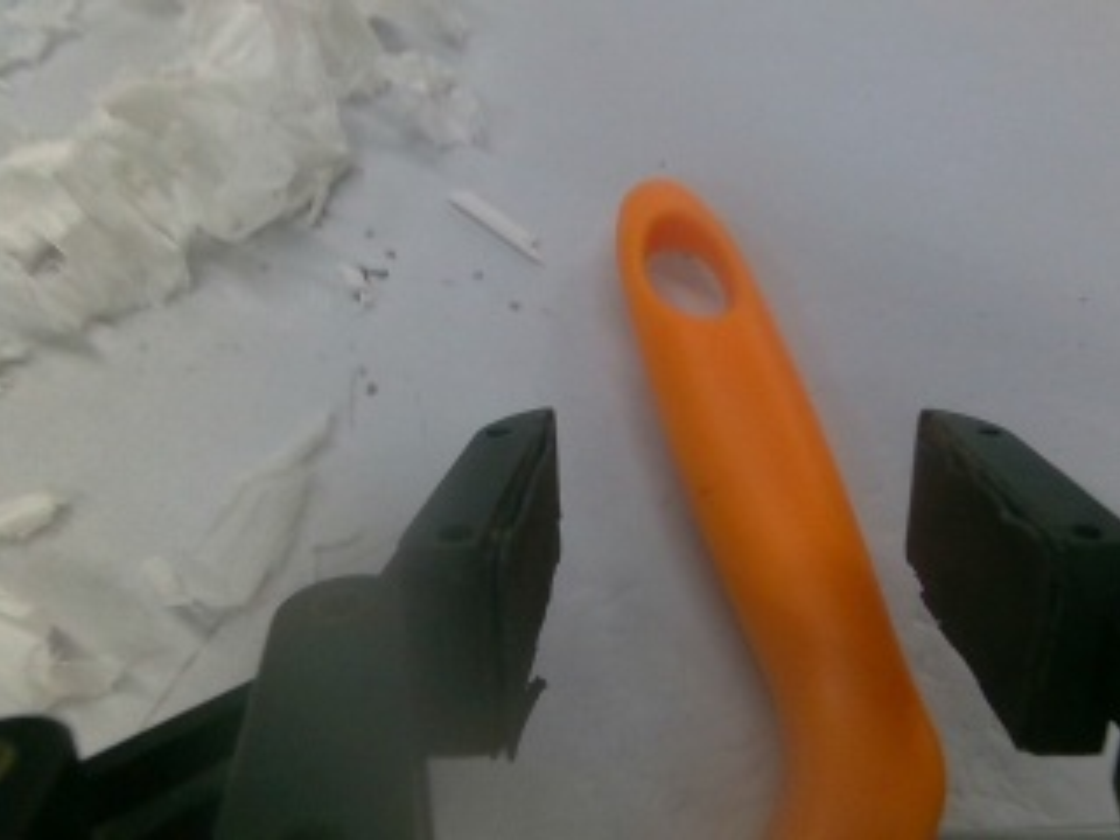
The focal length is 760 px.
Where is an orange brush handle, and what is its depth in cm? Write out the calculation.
Location: (761, 481)
Opposite edges: (704, 532), (846, 493)
Size in pixels = √((846 - 704)² + (532 - 493)²) = 147 px
True size ≈ 1.9 cm
Depth = focal length × true size / size in pixels = 760 × 1.9 / 147 = 9.8 cm
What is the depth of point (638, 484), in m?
0.13
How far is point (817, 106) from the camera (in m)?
0.18
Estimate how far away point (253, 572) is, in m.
0.12
